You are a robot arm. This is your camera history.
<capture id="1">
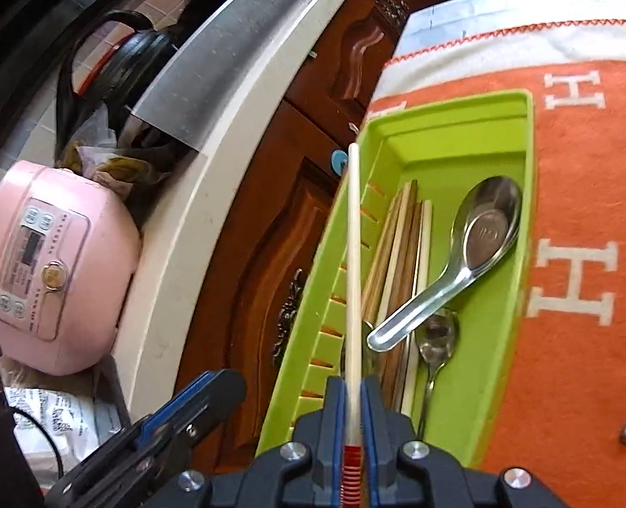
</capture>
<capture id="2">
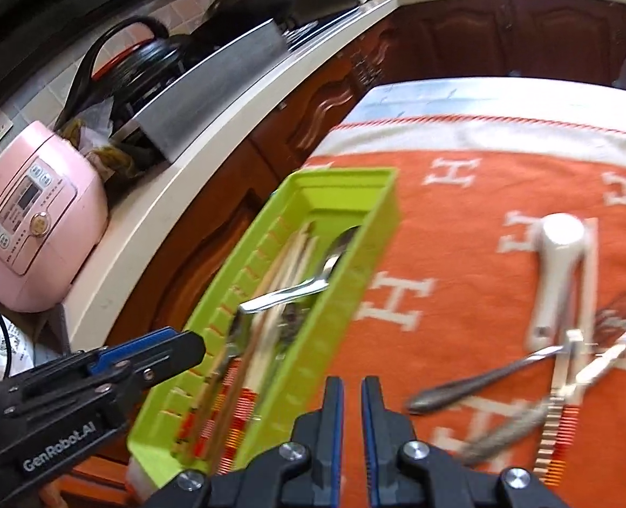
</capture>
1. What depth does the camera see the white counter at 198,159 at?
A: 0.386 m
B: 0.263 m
A: 0.386 m
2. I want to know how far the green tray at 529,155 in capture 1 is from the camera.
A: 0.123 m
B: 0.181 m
A: 0.123 m
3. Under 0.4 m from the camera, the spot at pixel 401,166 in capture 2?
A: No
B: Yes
B: Yes
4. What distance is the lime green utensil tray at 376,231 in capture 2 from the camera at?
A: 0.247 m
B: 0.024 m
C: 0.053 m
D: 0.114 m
A: 0.247 m
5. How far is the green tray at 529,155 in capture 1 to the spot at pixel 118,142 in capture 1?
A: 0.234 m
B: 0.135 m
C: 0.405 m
C: 0.405 m
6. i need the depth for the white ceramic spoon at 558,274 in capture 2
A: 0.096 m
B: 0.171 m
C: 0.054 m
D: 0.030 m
B: 0.171 m
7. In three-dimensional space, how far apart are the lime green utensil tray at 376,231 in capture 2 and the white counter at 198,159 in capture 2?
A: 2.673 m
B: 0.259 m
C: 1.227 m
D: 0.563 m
B: 0.259 m
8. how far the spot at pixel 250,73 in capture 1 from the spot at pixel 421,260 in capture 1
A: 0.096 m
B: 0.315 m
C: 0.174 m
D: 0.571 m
B: 0.315 m
